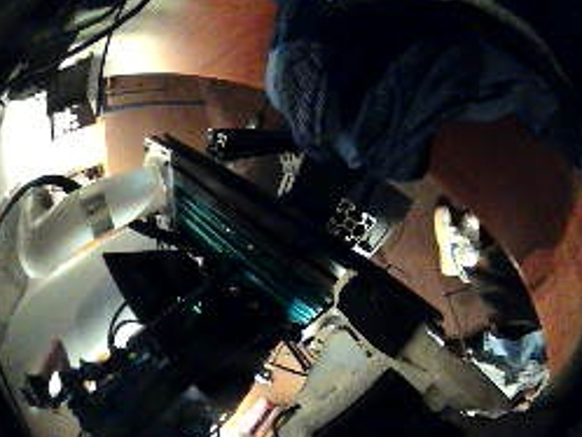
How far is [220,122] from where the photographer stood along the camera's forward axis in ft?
3.424

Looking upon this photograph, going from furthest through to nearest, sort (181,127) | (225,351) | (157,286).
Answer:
(181,127), (157,286), (225,351)

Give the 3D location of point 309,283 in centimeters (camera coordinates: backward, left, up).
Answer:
(-20.9, -2.4, -8.1)

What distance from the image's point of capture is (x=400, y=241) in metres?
0.768

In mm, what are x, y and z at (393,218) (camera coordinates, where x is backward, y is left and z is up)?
(-489, -310, 5)

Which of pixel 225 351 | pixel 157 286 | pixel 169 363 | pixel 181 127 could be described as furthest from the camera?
pixel 181 127

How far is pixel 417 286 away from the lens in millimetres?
776

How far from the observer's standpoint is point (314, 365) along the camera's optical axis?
0.546 ft

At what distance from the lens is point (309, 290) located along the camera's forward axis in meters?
0.214

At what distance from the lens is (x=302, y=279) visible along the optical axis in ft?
0.697

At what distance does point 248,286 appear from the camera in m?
0.284

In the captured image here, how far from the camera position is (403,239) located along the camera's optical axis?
0.758 m

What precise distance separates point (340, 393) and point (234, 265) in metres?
0.235

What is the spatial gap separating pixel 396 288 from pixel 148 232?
454 millimetres

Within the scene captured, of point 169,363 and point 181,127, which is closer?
point 169,363

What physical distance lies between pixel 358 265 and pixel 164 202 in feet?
1.149

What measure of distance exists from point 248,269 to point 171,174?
0.217 meters

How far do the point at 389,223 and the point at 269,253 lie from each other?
42.9cm

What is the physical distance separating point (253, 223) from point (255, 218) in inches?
0.45

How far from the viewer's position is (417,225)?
0.702 metres

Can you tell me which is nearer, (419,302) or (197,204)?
(419,302)

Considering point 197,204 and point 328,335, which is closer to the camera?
point 328,335

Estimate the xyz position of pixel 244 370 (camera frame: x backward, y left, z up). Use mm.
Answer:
(-219, 76, -246)
